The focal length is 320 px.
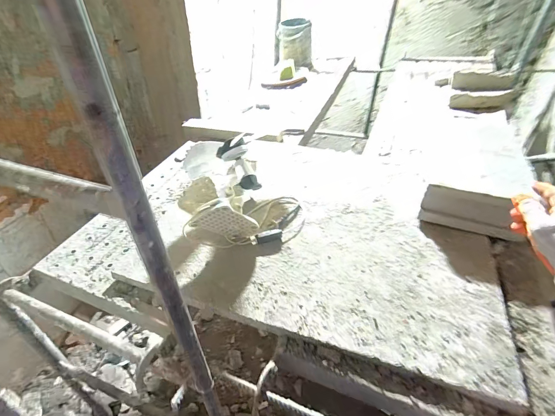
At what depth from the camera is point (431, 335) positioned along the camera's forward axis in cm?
52.2

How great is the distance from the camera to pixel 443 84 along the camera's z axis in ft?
4.523

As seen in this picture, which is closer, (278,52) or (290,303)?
(290,303)

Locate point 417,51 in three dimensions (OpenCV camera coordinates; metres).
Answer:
(0.856, -0.974, 2.042)

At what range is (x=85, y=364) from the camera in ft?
4.477

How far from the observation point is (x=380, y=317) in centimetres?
55.2

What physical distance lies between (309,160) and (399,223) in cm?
34.2

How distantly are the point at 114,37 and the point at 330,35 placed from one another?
109.6 cm

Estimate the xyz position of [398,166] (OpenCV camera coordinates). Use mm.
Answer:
(343, -119, 941)

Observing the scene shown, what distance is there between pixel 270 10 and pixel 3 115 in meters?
1.384

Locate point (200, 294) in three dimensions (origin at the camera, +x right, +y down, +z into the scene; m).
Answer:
(-0.149, 0.167, 0.595)

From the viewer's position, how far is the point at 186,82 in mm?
1425

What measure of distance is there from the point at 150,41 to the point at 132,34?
0.093m

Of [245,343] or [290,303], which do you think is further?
[245,343]

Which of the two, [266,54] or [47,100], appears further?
[266,54]

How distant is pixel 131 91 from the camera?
4.807 feet

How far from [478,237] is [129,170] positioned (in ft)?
2.279

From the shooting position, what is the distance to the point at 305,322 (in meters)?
0.543

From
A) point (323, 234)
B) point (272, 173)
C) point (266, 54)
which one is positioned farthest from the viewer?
point (266, 54)

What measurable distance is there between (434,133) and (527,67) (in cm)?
124.5

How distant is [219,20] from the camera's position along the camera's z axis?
1508mm

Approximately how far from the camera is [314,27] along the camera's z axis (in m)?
1.730

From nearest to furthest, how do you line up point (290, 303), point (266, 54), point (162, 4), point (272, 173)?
point (290, 303) < point (272, 173) < point (162, 4) < point (266, 54)
